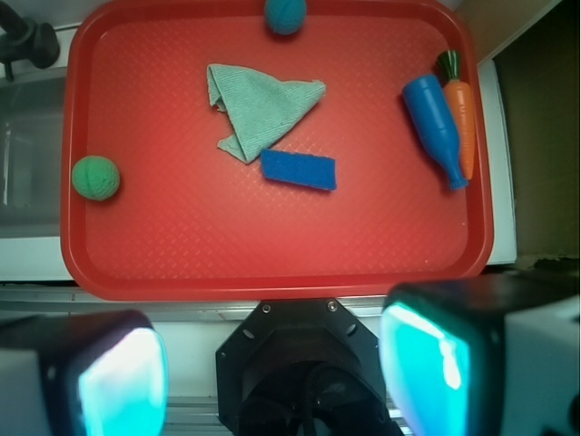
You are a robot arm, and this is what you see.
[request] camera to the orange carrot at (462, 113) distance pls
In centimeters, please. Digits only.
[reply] 28.4
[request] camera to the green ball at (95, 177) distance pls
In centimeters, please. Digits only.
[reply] 26.5
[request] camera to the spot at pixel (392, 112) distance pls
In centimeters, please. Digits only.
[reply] 30.3
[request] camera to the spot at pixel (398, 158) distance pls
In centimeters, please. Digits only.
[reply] 30.0
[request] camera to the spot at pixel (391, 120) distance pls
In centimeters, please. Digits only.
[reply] 30.2
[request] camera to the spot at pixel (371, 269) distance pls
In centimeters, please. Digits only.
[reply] 29.2
